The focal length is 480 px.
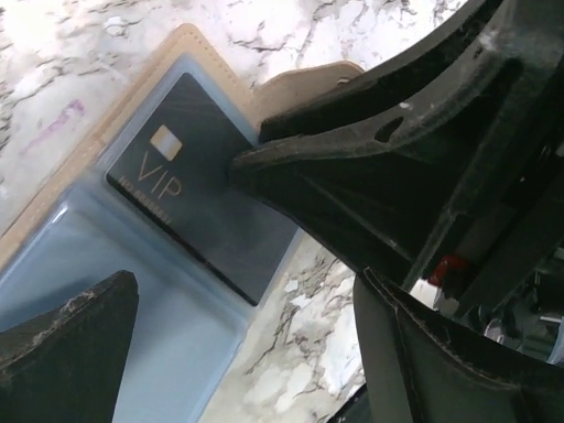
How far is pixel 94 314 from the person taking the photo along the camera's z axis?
106mm

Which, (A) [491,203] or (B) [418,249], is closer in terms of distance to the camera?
(A) [491,203]

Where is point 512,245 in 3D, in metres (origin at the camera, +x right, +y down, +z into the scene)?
(0.058, 0.008, 0.120)

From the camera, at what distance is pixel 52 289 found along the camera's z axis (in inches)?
5.91

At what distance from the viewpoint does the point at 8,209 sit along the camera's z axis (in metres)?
0.15

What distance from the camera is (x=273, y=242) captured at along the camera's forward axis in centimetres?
21.0

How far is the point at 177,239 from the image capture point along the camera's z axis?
0.17 meters

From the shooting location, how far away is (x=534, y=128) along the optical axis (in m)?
0.10

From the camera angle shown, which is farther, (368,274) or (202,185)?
(202,185)

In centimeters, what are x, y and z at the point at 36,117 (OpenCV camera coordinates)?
(-7.9, -3.0, 15.2)

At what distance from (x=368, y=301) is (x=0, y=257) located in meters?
0.12

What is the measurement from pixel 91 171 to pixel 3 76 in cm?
3.9

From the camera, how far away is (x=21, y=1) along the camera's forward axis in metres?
0.15

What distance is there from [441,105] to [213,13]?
0.12m

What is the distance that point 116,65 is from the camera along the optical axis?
0.17 m

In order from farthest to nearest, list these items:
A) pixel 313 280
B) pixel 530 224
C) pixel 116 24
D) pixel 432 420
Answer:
pixel 313 280 > pixel 116 24 > pixel 530 224 > pixel 432 420

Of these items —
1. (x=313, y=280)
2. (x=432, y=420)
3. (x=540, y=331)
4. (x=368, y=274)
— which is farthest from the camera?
(x=540, y=331)

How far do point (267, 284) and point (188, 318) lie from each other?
39 millimetres

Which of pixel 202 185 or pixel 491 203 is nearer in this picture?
pixel 491 203

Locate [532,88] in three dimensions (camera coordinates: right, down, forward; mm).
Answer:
(49, -24, 95)

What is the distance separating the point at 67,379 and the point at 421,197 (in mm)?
106

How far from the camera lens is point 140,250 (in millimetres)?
167

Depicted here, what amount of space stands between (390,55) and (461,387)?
0.23 m
